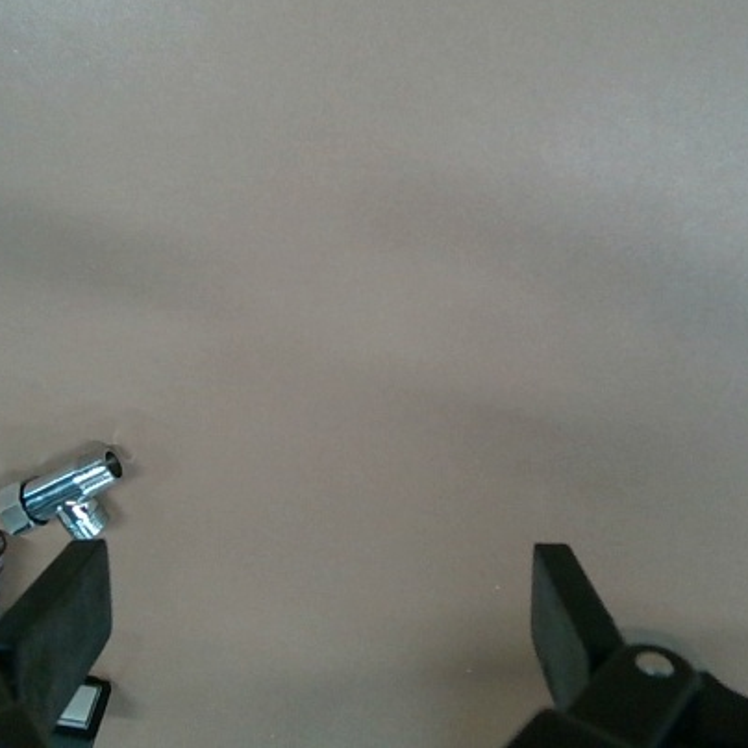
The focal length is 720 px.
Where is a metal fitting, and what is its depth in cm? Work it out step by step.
Position in the image: (63, 493)
Opposite edges: (6, 529), (109, 488)
Span in pixels = sqrt((109 - 6)**2 + (529 - 488)**2) = 111 px
Physical span ~ 5.2 cm
Depth = focal length * physical span / span in pixels = 720 * 5.2 / 111 = 33.7 cm
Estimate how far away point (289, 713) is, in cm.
40.7
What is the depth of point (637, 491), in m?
0.378
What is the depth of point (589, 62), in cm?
31.6
